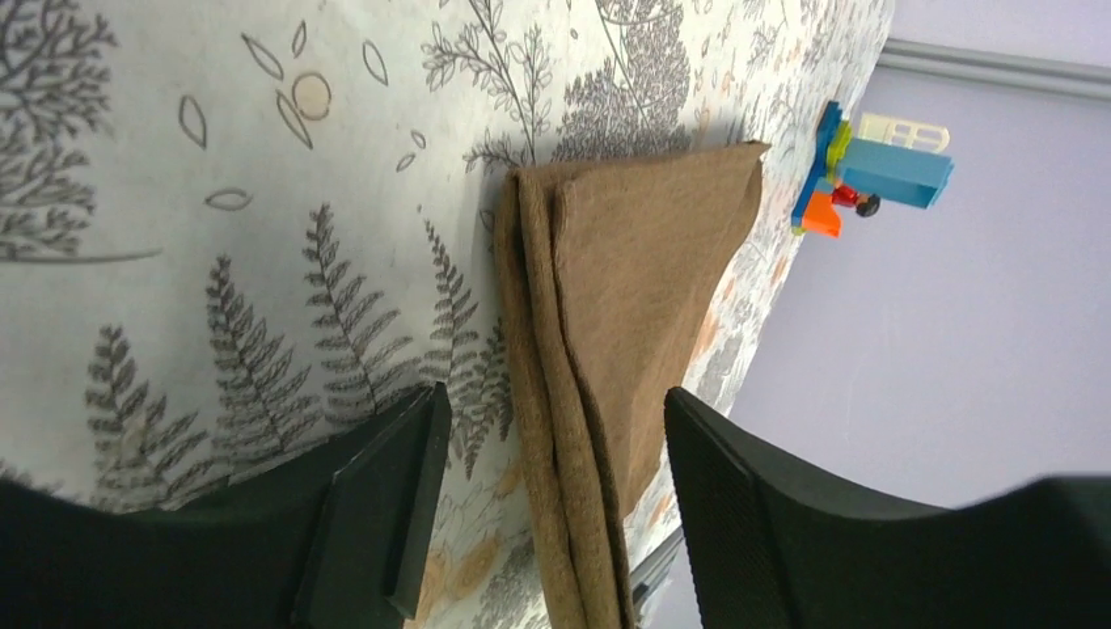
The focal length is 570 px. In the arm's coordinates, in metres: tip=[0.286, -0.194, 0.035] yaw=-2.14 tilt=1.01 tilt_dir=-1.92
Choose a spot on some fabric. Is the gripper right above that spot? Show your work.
Fabric: pixel (619, 232)
Where the gripper would land: (470, 353)
Gap right in the picture ~ 0.060 m
Gap up in the picture ~ 0.014 m
Picture right, in the arm's axes = (cos(yaw), sin(yaw)) = (cos(-2.14), sin(-2.14)) = (-0.539, -0.842)
Picture up, in the arm's axes = (-sin(yaw), cos(yaw)) = (0.842, -0.539)
Move = gap right * picture right + gap up * picture up = 0.060 * (-0.539, -0.842) + 0.014 * (0.842, -0.539) = (-0.021, -0.058) m
Target = tip + move = (0.286, -0.194) + (-0.021, -0.058) = (0.265, -0.252) m
Length of the move = sqrt((-0.021)**2 + (-0.058)**2) = 0.062 m
Lined up (within 0.02 m)? 0.062 >= 0.02, so no
